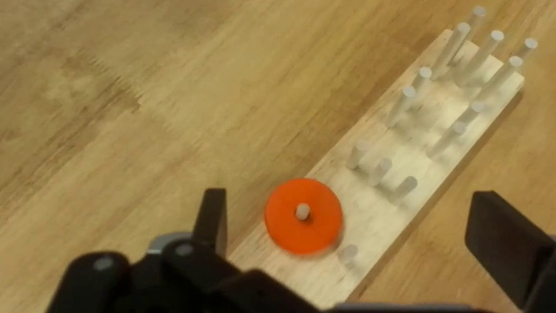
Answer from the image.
To fit around the orange disk seen at (305, 236), the fingers should spread 3.7cm.
